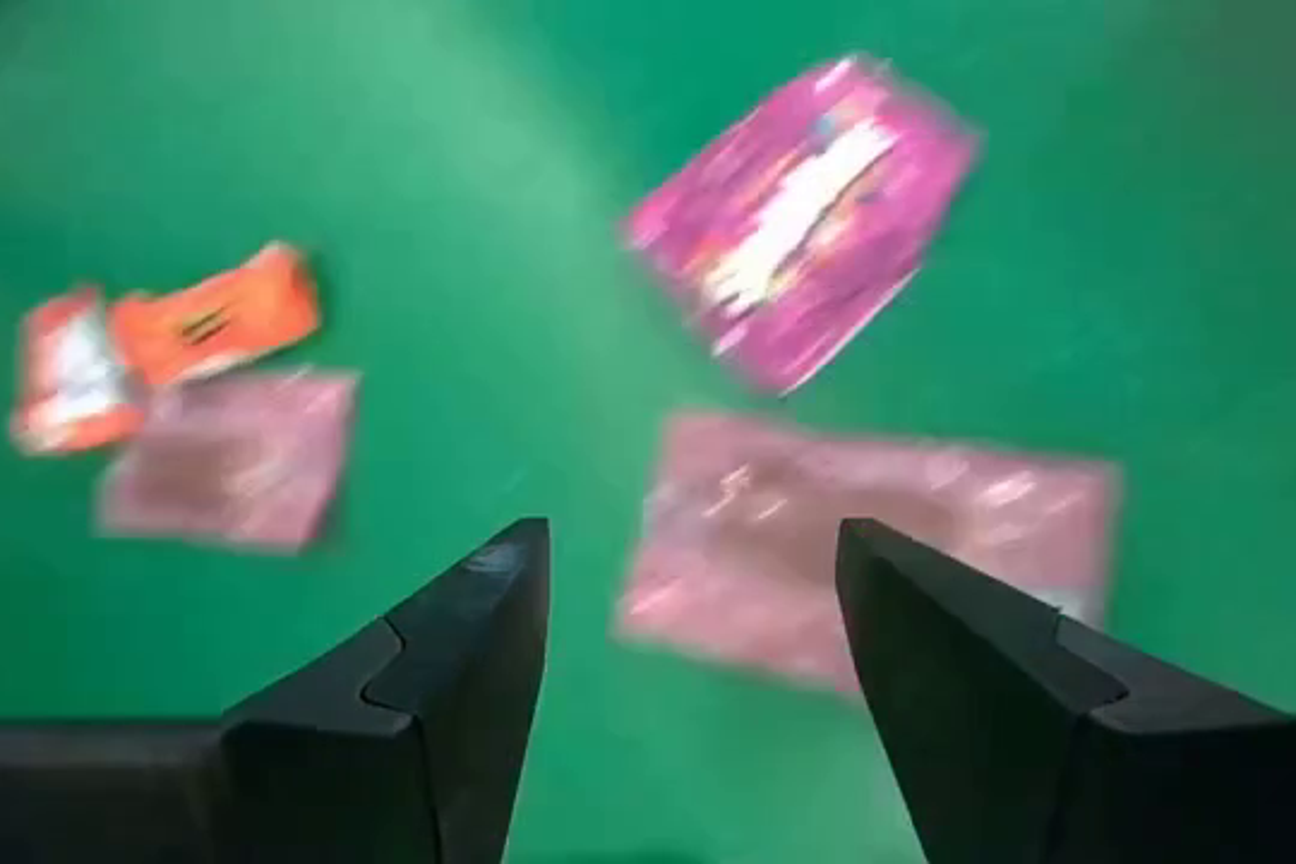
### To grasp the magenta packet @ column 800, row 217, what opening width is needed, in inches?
My estimate is 3.3 inches.

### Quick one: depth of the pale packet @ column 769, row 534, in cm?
I'd estimate 20.3 centimetres.

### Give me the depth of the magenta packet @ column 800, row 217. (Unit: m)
Around 0.206 metres.

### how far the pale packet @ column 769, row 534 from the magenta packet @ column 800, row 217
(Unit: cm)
I get 8.3 centimetres.

